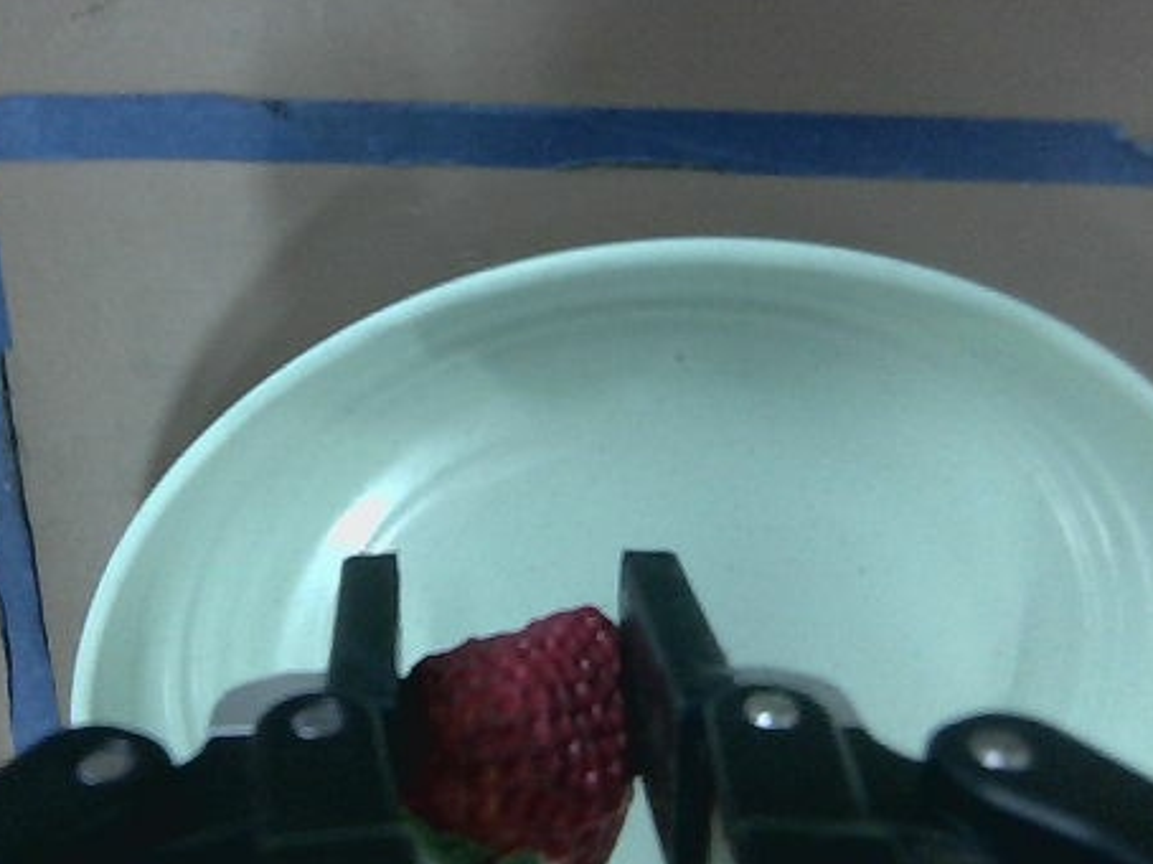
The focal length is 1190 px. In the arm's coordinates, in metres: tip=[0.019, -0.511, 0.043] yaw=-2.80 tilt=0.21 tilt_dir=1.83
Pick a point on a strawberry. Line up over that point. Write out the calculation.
Strawberry: at (514, 763)
Where the gripper would land: (515, 622)
Offset right in the picture ≈ -0.001 m
Offset up in the picture ≈ 0.005 m, ignoring height (the point only appears below the landing spot because of the viewpoint)
Picture right, in the arm's axes = (cos(yaw), sin(yaw)) = (cos(-2.80), sin(-2.80)) = (-0.942, -0.335)
Picture up, in the arm's axes = (-sin(yaw), cos(yaw)) = (0.335, -0.942)
Move = offset right * picture right + offset up * picture up = -0.001 * (-0.942, -0.335) + 0.005 * (0.335, -0.942) = (0.003, -0.004) m
New position = tip + move = (0.019, -0.511) + (0.003, -0.004) = (0.022, -0.515) m
Distance to move = sqrt(0.003^2 + (-0.004)^2) = 0.005 m
Lined up before the move (within 0.02 m)? 0.005 < 0.02, so yes
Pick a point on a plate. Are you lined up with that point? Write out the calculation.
Plate: at (920, 496)
Where the gripper would land: (515, 622)
Offset right in the picture ≈ 0.066 m
Offset up in the picture ≈ -0.004 m
Picture right, in the arm's axes = (cos(yaw), sin(yaw)) = (cos(-2.80), sin(-2.80)) = (-0.942, -0.335)
Picture up, in the arm's axes = (-sin(yaw), cos(yaw)) = (0.335, -0.942)
Move = offset right * picture right + offset up * picture up = 0.066 * (-0.942, -0.335) + (-0.004) * (0.335, -0.942) = (-0.064, -0.018) m
New position = tip + move = (0.019, -0.511) + (-0.064, -0.018) = (-0.045, -0.529) m
Distance to move = sqrt((-0.064)^2 + (-0.018)^2) = 0.066 m
Lined up (within 0.02 m)? 0.066 >= 0.02, so no
